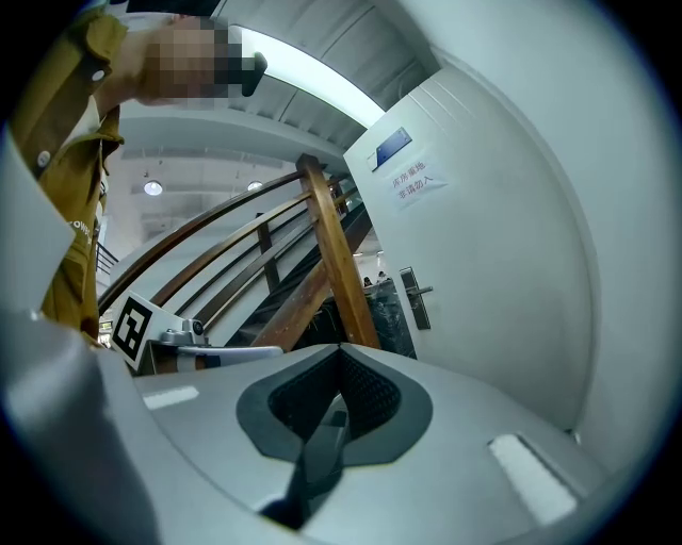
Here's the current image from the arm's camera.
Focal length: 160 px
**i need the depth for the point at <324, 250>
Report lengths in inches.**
It's about 46.3in away.

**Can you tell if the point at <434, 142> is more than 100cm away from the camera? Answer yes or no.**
no

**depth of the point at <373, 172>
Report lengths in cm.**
Estimated at 86.9cm.

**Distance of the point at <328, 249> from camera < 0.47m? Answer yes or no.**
no

